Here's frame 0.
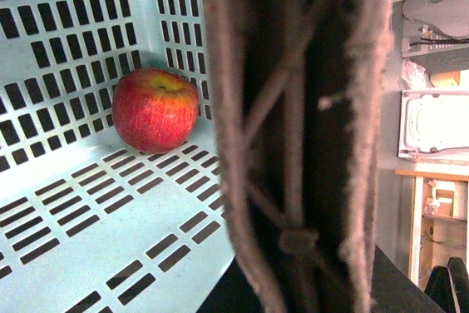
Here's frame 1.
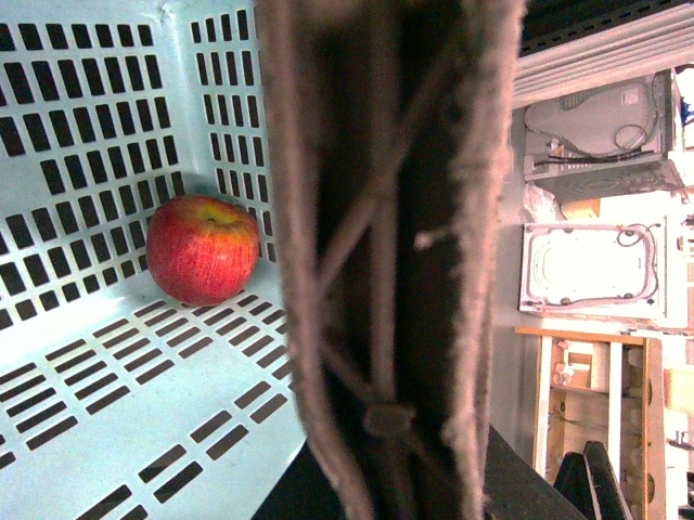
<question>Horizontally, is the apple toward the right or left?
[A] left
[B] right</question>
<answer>A</answer>
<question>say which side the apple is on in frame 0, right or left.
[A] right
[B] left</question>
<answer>B</answer>
